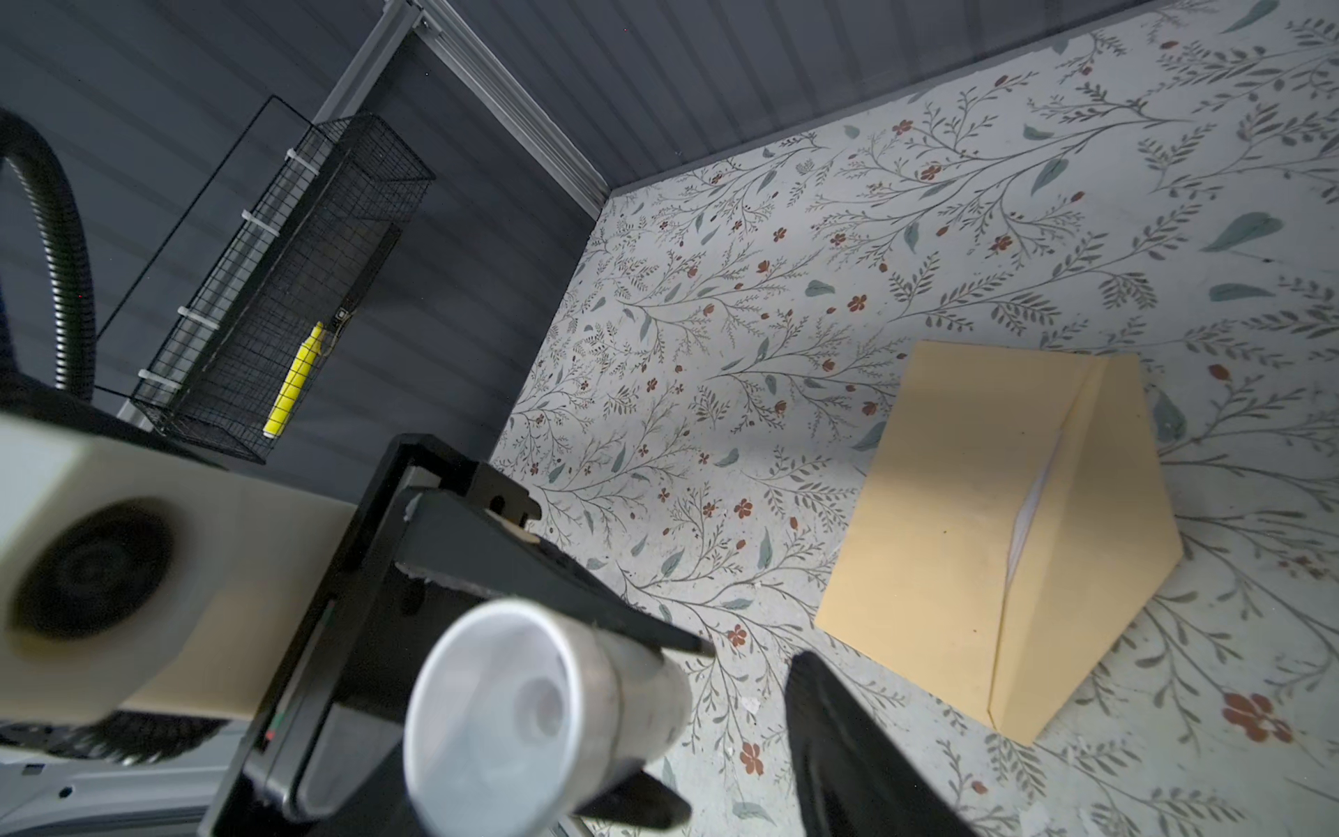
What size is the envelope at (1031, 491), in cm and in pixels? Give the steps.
Real size: about 21.9 cm
Edge pixels: (954, 707), (1081, 355)
Apparent size = sqrt((1081 - 954)^2 + (707 - 355)^2) = 374 px
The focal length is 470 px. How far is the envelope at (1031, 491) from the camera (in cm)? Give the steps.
Depth = focal length * real size / apparent size = 470 * 21.9 / 374 = 27.5 cm
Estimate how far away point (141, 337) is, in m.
0.511
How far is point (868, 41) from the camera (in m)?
0.495
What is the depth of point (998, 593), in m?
0.276
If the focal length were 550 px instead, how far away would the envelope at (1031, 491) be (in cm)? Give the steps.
Depth = focal length * real size / apparent size = 550 * 21.9 / 374 = 32.2 cm
